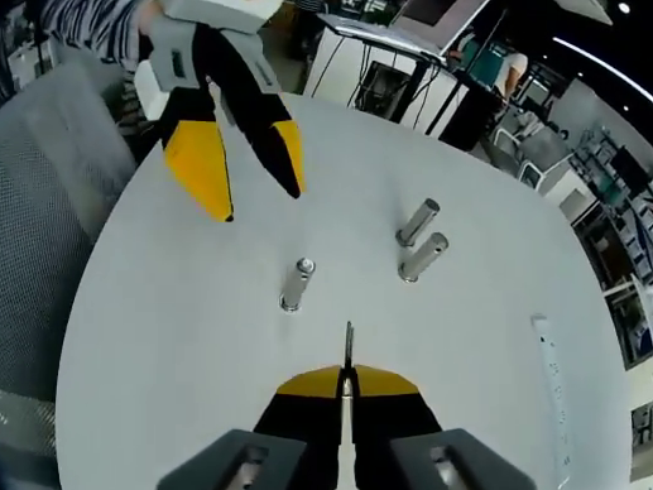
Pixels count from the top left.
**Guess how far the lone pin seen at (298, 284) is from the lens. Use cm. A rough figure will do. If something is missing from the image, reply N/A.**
~19 centimeters.

